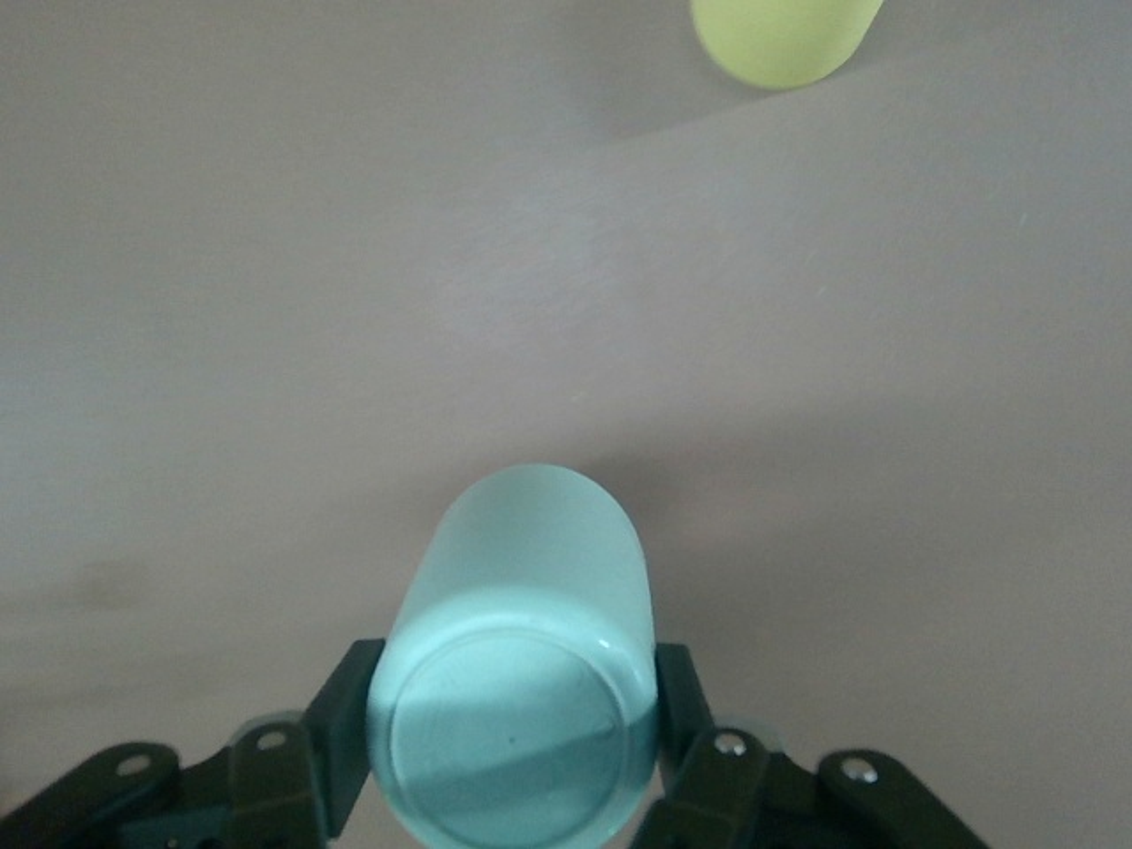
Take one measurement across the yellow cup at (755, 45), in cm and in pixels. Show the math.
Real size ≈ 6.1 cm
Opposite edges: (701, 45), (858, 45)
Size in pixels = 858 − 701 = 157 px
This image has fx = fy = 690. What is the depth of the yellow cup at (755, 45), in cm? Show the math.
Depth = focal length × real size ÷ size in pixels = 690 × 6.1 ÷ 157 = 26.8 cm
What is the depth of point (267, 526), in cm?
31.3
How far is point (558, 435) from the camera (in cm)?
30.3
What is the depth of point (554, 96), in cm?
28.9
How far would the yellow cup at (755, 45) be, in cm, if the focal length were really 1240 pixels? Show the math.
Depth = focal length × real size ÷ size in pixels = 1240 × 6.1 ÷ 157 = 48.2 cm
